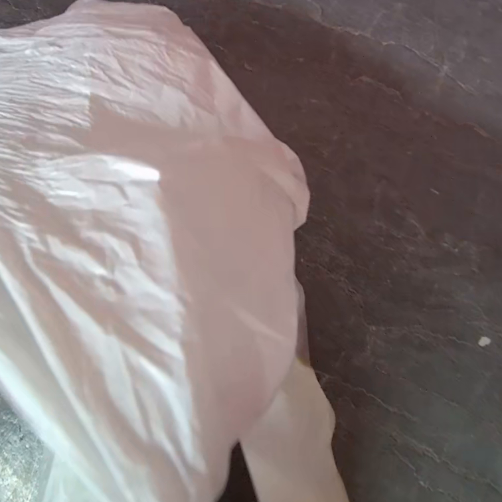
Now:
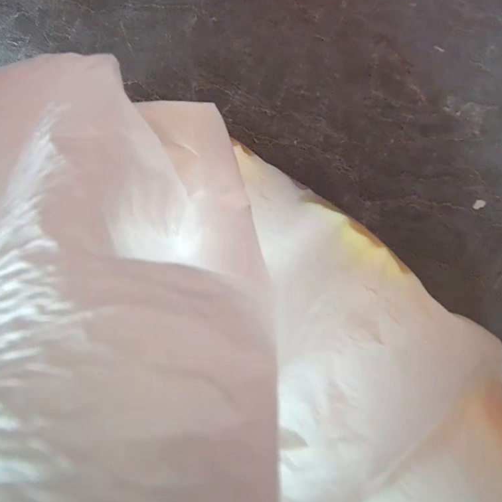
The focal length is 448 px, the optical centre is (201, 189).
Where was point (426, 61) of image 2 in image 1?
[423, 200]
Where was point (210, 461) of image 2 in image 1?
moved
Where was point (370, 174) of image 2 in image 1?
[374, 299]
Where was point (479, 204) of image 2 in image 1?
[484, 341]
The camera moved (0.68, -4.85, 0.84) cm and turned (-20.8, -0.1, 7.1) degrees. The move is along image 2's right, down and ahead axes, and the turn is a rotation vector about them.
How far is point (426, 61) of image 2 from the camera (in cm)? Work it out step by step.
In image 1: (423, 200)
Lens distortion: small, but non-square pixels can throw off triangulation
Depth by eye: about 29.4 cm
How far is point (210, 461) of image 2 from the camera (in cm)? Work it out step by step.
In image 1: it moved, so can't triangulate
Depth by eye: about 7.9 cm
